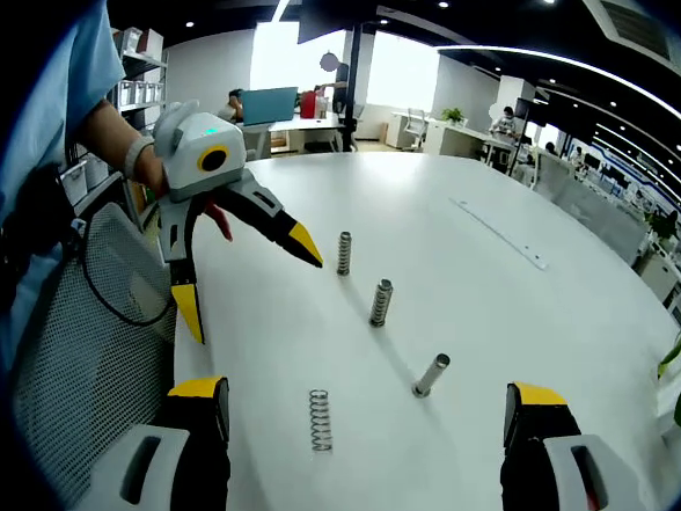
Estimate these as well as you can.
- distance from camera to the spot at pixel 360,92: 382cm
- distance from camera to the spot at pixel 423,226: 43cm
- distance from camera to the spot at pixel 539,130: 315cm
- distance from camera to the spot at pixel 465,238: 41cm
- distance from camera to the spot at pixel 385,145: 435cm
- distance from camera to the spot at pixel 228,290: 28cm
